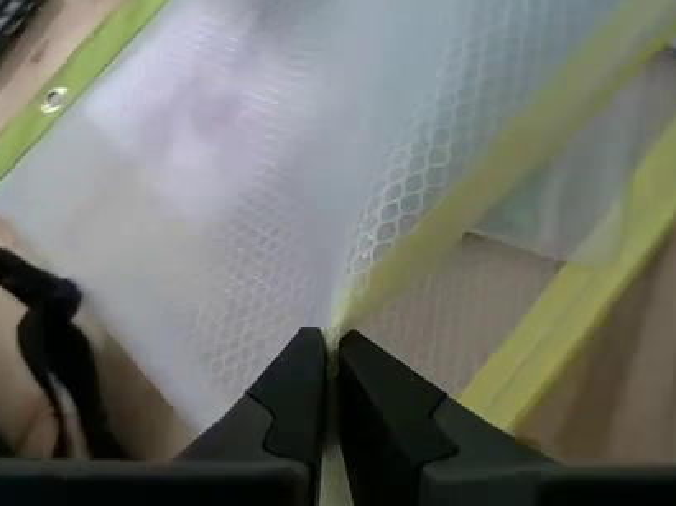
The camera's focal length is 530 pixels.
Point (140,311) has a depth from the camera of 186 millimetres.
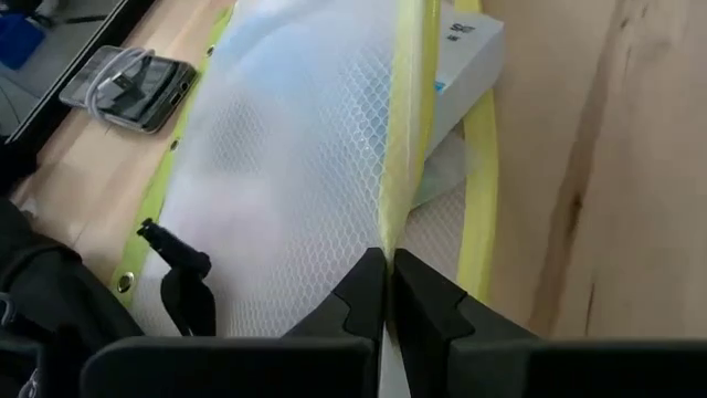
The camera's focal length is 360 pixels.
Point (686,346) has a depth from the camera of 35 millimetres.
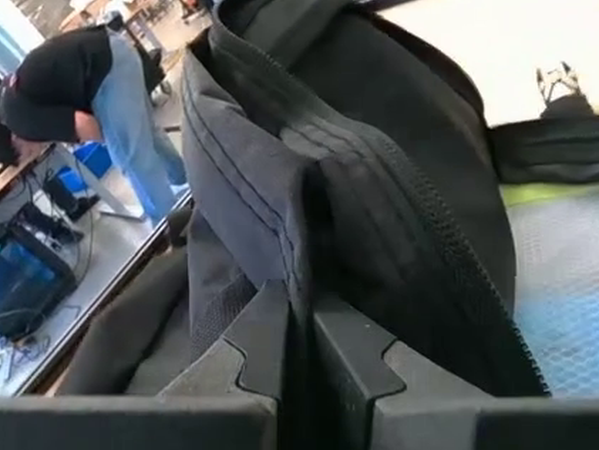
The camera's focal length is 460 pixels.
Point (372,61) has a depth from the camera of 175 millimetres.
